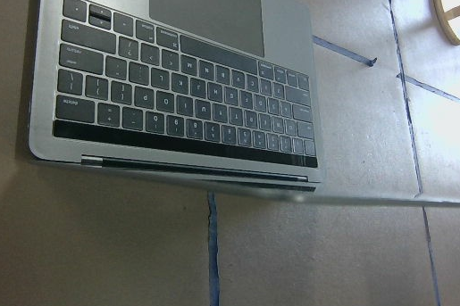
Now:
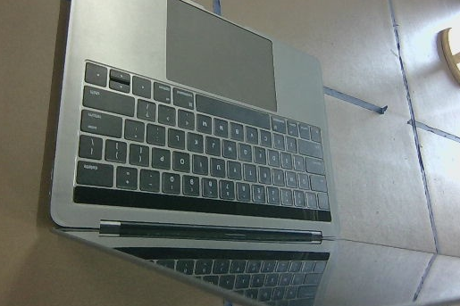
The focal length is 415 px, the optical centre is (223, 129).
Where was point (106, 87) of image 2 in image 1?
[86, 23]
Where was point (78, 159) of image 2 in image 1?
[57, 93]
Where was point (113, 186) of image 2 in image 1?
[95, 122]
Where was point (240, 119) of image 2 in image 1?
[226, 63]
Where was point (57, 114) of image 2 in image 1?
[35, 48]
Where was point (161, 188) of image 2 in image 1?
[144, 127]
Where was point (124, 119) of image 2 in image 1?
[105, 55]
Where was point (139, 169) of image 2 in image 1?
[122, 106]
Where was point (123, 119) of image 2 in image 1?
[104, 56]
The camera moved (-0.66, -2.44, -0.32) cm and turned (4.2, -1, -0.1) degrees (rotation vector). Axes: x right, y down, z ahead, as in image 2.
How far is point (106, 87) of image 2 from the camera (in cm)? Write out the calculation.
In image 1: (86, 23)
Lens distortion: small
With the camera's turn undone = (86, 23) rotated by (-4.2, 1, 0.1) degrees = (96, 55)
Disparity in y = 55 - 87 = -32 px
Pixels from centre = 55 - 129 = -74 px
Depth = (focal length × move down - pixels from centre × move ahead) / disparity = (415 × (-2.44) - (-74) × (-0.32)) / (-32) = (-1012.6 - 23.68) / (-32) = -1036.28 / (-32) = 32.4 cm
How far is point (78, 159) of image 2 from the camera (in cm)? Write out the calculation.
In image 1: (57, 93)
Lens distortion: small
With the camera's turn undone = (57, 93) rotated by (-4.2, 1, 0.1) degrees = (66, 123)
Disparity in y = 123 - 159 = -36 px
Pixels from centre = 123 - 129 = -6 px
Depth = (focal length × move down - pixels from centre × move ahead) / disparity = (415 × (-2.44) - (-6) × (-0.32)) / (-36) = (-1012.6 - 1.92) / (-36) = -1014.52 / (-36) = 28.2 cm
